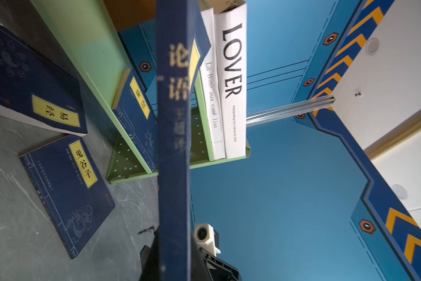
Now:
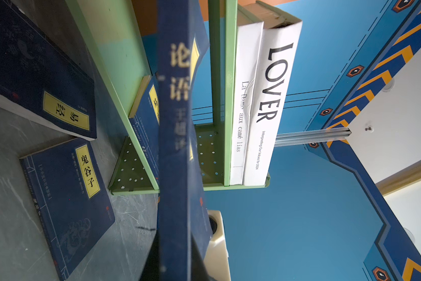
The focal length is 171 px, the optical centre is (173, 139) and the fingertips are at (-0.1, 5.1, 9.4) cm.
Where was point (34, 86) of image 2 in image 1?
[23, 92]
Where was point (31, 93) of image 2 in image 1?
[20, 98]
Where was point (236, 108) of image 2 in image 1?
[205, 87]
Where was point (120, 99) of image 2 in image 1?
[101, 93]
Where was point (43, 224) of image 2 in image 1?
[49, 211]
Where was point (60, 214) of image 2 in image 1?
[63, 203]
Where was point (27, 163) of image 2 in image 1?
[27, 160]
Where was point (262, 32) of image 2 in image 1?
[213, 17]
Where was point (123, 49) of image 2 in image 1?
[99, 46]
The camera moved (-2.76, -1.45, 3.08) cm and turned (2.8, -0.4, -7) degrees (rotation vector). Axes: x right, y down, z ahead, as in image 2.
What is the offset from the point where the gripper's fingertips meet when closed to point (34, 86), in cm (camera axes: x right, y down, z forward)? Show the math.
Same point in image 1: (23, 92)
Lens distortion: small
Without the rotation = (23, 92) rotated by (-2.8, 0.4, 7) degrees = (33, 84)
Shift in y = 84 − 86 = -2 px, too small to triangulate
Depth by eye ≈ 23.5 cm
Right of the camera ≈ -19.1 cm
Down from the camera ≈ -6.8 cm
Offset = (right, down, depth) − fingertips = (-19.1, -6.8, 23.5) − (-0.1, 5.1, 9.4) = (-19.0, -11.9, 14.1) cm
Between the fingers? no
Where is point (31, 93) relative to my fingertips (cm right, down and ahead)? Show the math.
Same point in image 1: (20, 98)
Lens distortion: small
Without the rotation = (20, 98) rotated by (-2.8, 0.4, 7) degrees = (30, 89)
Shift in y = 89 − 93 = -4 px, too small to triangulate
Depth by eye ≈ 22.7 cm
Right of the camera ≈ -19.0 cm
Down from the camera ≈ -5.7 cm
Offset = (right, down, depth) − fingertips = (-19.0, -5.7, 22.7) − (-0.1, 5.1, 9.4) = (-18.9, -10.8, 13.3) cm
Between the fingers? no
